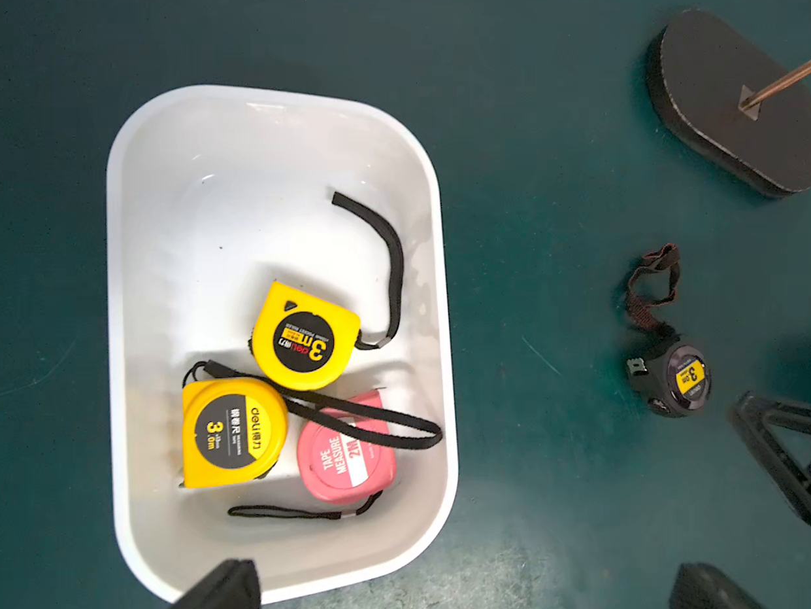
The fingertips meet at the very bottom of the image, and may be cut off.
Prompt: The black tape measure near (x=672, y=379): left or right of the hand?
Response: right

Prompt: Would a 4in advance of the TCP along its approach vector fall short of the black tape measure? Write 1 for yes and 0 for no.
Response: 1

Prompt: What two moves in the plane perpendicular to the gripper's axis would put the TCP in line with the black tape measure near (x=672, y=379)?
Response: 6.3in to the right, 3.6in down

